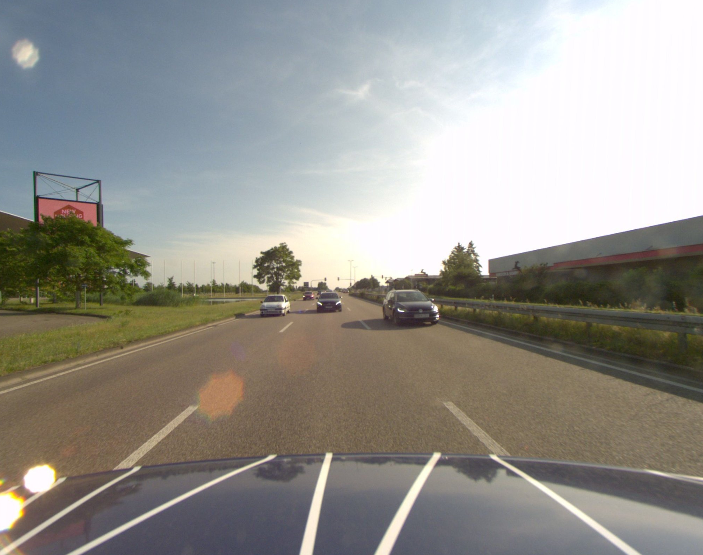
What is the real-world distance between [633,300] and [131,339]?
132 feet

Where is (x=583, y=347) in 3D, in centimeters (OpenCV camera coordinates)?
(512, 157, 745)

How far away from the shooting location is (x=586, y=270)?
5122 centimetres

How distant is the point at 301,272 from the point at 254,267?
10.9 meters

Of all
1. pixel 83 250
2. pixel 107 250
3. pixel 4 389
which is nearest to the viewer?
pixel 4 389

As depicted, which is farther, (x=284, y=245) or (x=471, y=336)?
(x=284, y=245)

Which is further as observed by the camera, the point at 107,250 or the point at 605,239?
the point at 605,239

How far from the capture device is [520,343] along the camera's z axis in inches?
364

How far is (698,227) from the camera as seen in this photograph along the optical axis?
36379 mm

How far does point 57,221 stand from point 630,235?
6500cm

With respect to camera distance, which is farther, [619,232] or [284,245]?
[284,245]

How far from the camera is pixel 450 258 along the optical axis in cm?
8095

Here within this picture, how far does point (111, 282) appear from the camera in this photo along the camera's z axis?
2912cm

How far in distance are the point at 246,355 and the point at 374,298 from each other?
112 feet

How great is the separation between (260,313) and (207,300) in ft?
70.3

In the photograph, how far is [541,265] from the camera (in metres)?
50.3

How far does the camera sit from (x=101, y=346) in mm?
9040

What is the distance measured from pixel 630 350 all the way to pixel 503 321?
439cm

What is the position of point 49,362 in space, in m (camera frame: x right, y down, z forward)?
(-6.91, 1.94, 6.70)

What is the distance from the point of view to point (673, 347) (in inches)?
242

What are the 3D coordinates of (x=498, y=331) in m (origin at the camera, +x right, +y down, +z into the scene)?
(4.77, 1.78, 10.79)

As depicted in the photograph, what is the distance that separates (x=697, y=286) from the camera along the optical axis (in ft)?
88.7

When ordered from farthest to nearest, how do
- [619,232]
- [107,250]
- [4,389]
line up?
[619,232] → [107,250] → [4,389]
